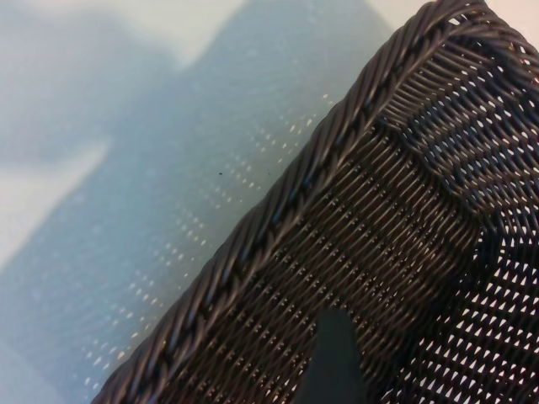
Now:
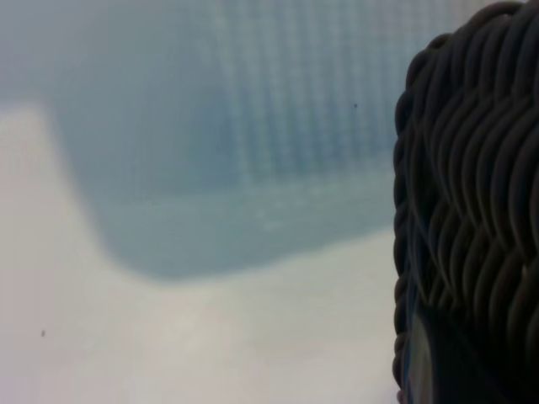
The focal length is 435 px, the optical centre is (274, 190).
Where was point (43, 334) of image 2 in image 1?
out of view
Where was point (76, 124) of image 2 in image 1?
out of view
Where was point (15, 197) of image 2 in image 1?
out of view
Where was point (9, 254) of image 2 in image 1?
out of view
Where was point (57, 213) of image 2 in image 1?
out of view
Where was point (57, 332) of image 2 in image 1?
out of view
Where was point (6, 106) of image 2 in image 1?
out of view
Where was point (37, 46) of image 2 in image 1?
out of view
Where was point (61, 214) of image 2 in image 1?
out of view
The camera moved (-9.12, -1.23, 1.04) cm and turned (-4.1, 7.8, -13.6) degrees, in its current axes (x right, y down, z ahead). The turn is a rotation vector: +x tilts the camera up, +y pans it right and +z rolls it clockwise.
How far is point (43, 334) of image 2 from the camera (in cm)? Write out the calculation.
In image 1: out of view, so can't triangulate
Estimated depth ≈ 20.5 cm
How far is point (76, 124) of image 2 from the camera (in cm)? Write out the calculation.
In image 1: out of view, so can't triangulate
Estimated depth ≈ 19.1 cm
